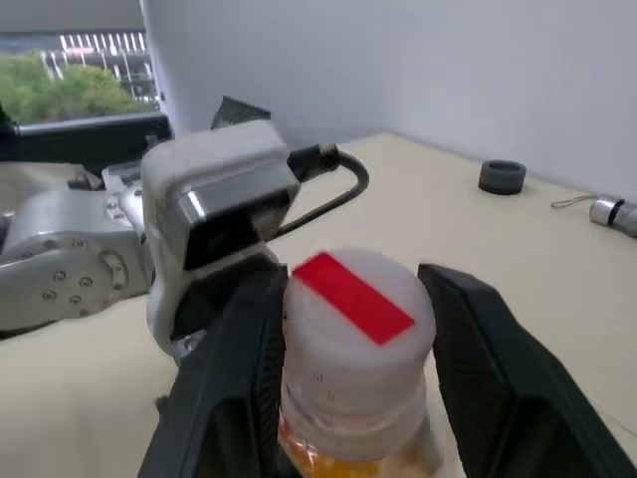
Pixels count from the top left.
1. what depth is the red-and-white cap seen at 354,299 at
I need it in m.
Approximately 0.093 metres
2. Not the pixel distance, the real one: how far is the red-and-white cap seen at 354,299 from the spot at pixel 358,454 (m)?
Approximately 0.043 metres
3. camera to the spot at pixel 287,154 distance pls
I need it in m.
Approximately 0.142 metres
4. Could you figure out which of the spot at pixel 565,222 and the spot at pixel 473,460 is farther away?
The spot at pixel 565,222
